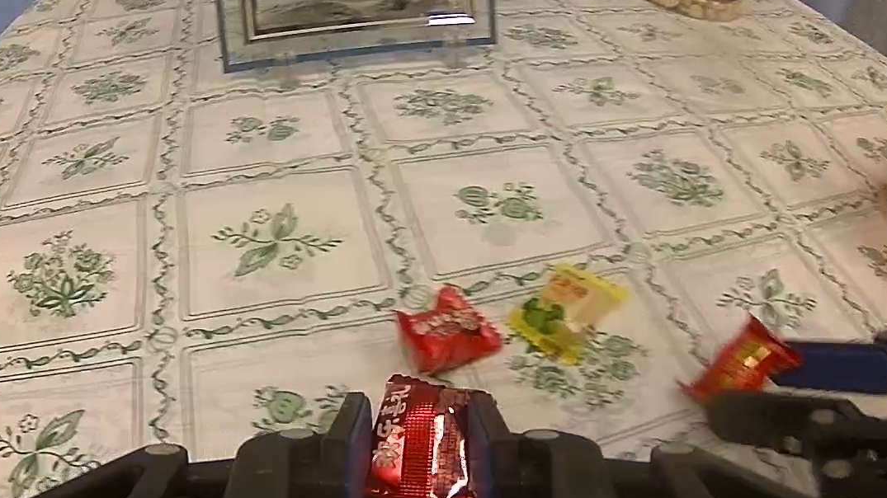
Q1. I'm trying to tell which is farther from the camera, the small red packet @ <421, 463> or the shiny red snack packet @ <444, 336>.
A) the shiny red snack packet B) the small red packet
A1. A

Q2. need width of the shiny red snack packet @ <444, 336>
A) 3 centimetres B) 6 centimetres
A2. A

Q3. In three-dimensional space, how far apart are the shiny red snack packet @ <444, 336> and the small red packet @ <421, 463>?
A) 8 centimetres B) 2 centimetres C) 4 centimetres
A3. A

